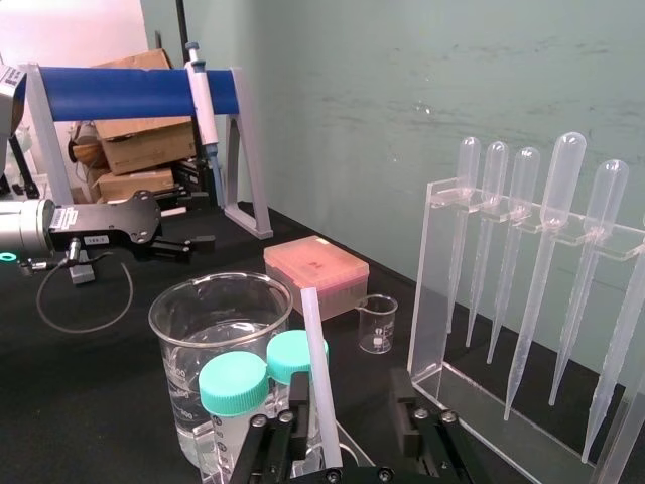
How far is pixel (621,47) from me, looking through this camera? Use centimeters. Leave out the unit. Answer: 50.9
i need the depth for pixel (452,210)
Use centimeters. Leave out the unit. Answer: 29.3
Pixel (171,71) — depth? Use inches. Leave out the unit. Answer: 23.1
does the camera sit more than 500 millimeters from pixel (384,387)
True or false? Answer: False.
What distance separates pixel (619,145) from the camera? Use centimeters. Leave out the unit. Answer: 53.5
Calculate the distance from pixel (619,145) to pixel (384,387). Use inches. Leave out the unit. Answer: 18.5
